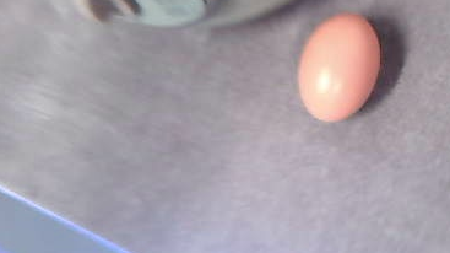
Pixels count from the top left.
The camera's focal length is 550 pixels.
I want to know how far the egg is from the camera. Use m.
0.286 m.

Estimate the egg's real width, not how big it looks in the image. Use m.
0.043 m.

